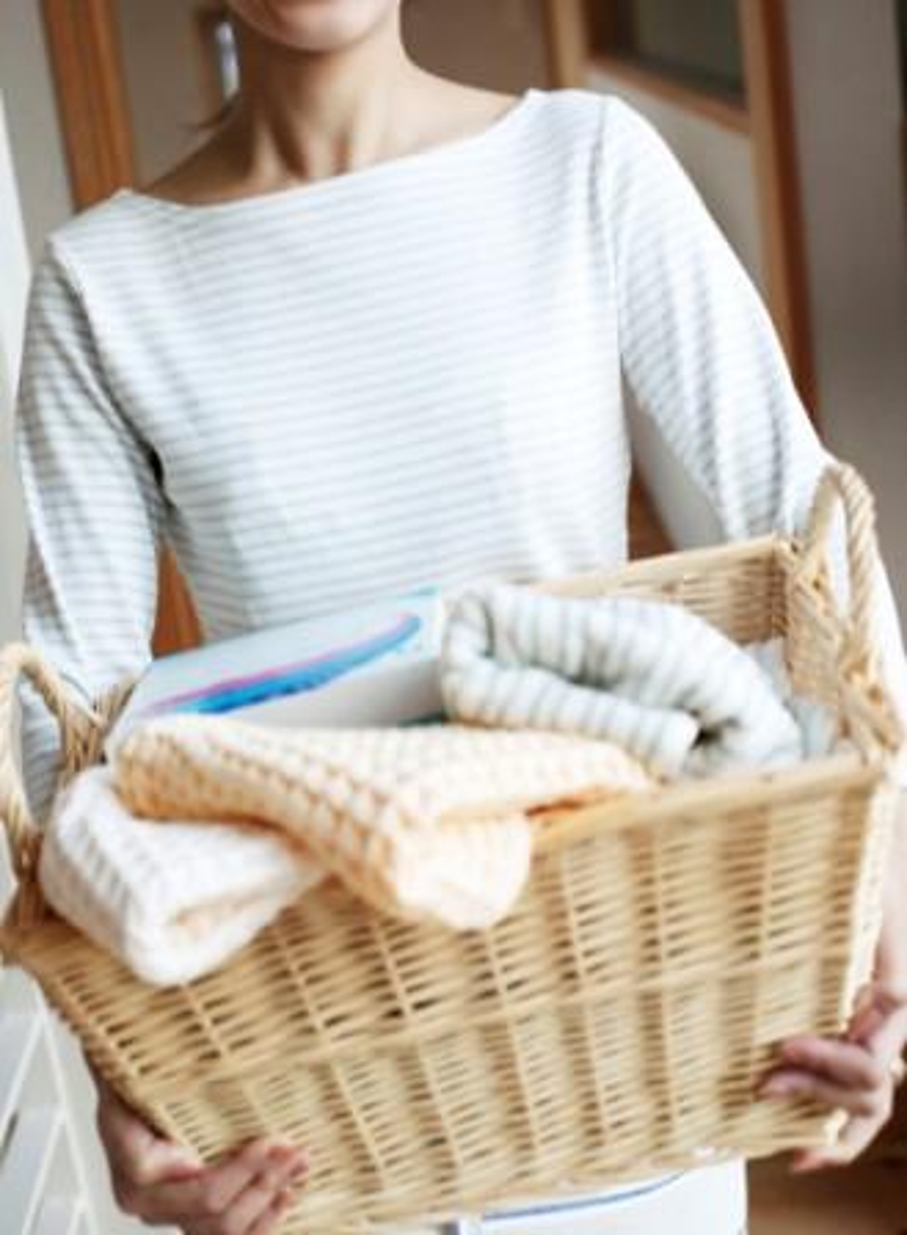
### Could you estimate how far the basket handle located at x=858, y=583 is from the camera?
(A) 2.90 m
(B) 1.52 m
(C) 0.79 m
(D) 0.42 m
(B) 1.52 m

